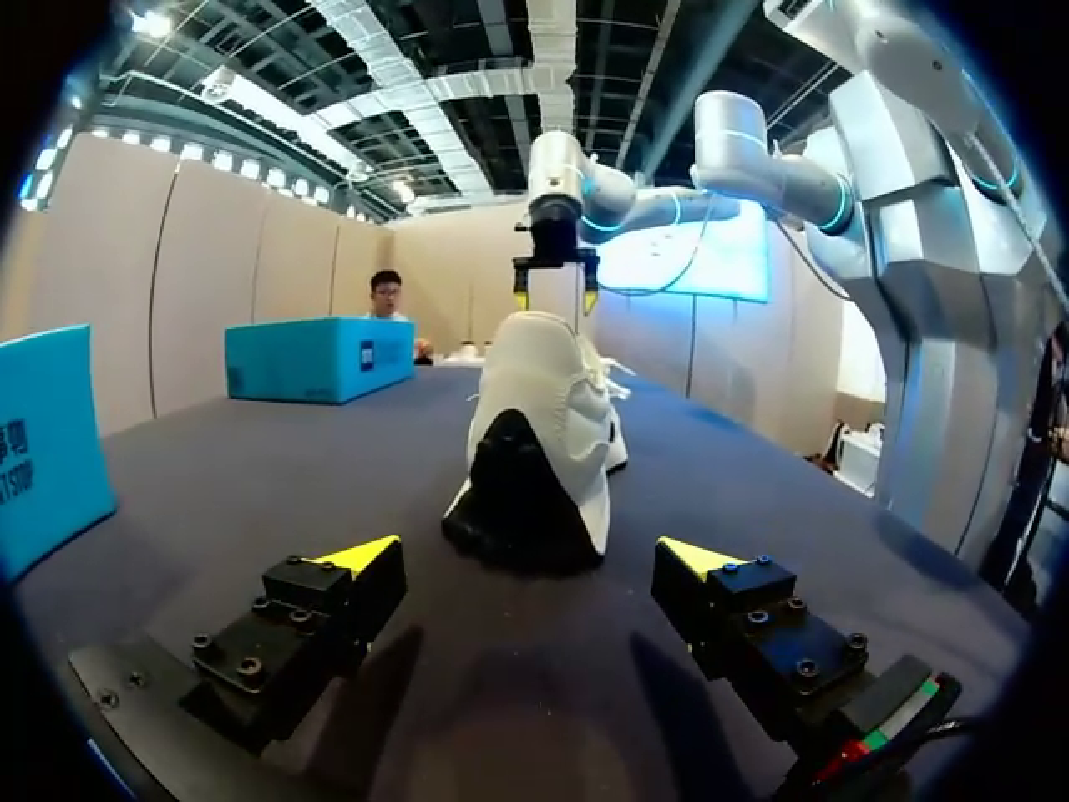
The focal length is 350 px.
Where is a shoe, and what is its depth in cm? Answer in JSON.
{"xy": [528, 510], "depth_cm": 16.3}
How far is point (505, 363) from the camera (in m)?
0.160
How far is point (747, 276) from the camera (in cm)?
161.0
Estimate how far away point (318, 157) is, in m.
4.051
